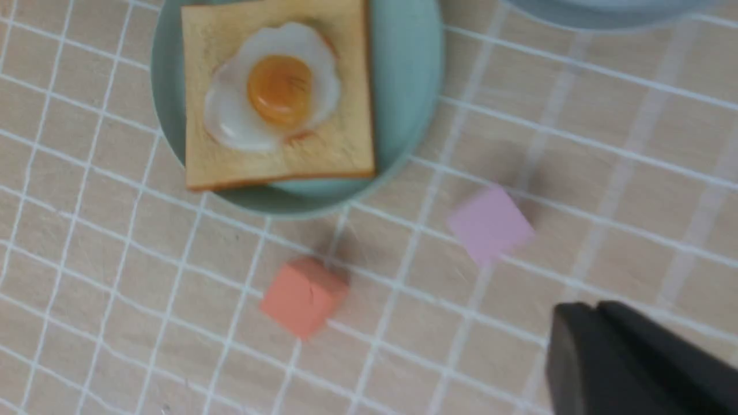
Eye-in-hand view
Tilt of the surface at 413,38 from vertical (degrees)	65
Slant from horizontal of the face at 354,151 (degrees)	4
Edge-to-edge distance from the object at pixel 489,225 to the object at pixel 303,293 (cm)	8
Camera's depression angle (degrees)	75
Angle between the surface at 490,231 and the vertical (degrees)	88
